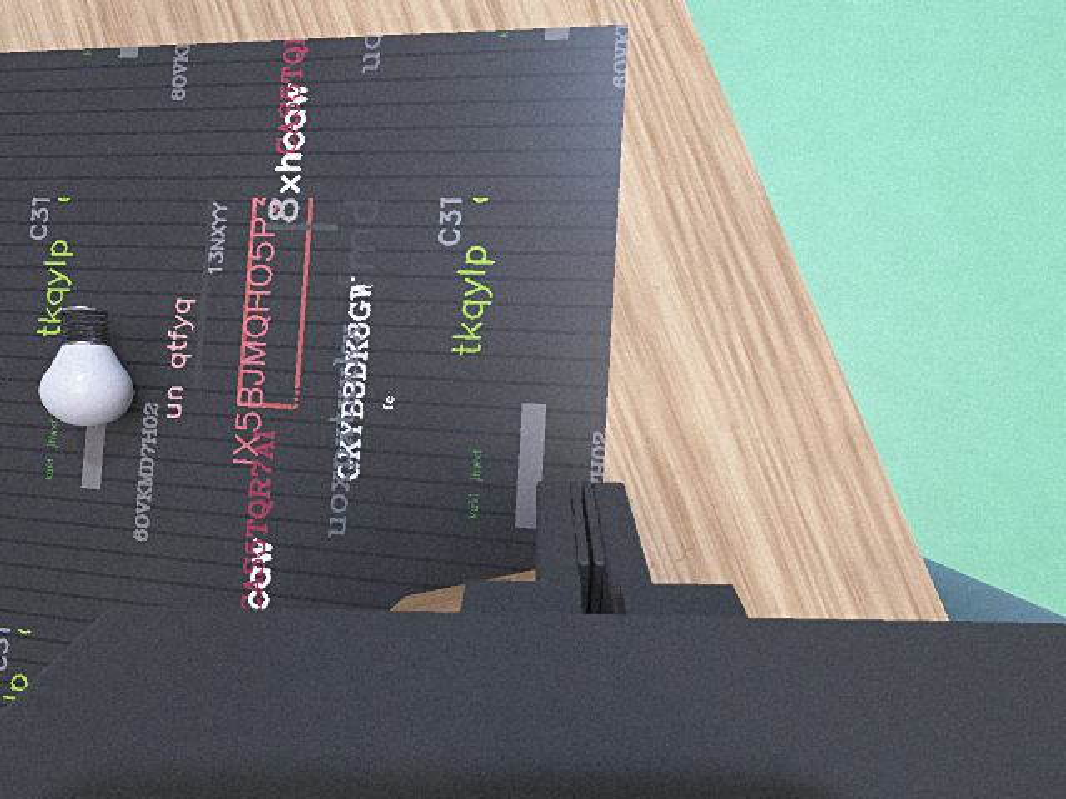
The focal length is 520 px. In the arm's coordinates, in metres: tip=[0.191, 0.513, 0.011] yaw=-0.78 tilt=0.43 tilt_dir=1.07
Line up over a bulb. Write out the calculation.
Bulb: at (85, 372)
Going straight down, the gripper lands at: (586, 489)
Offset right in the image ≈ -0.177 m
Offset up in the image ≈ 0.039 m
Image right, in the arm's axes = (cos(yaw), sin(yaw)) = (cos(-0.78), sin(-0.78)) = (0.711, -0.703)
Image up, in the arm's axes = (-sin(yaw), cos(yaw)) = (0.703, 0.711)
Move = offset right × image right + offset up × image up = -0.177 × (0.711, -0.703) + 0.039 × (0.703, 0.711) = (-0.098, 0.152) m
New position = tip + move = (0.191, 0.513) + (-0.098, 0.152) = (0.093, 0.665) m
Length of the move = √((-0.098)² + 0.152²) = 0.181 m
Lined up before moving (within 0.02 m)? 0.181 ≥ 0.02, so no
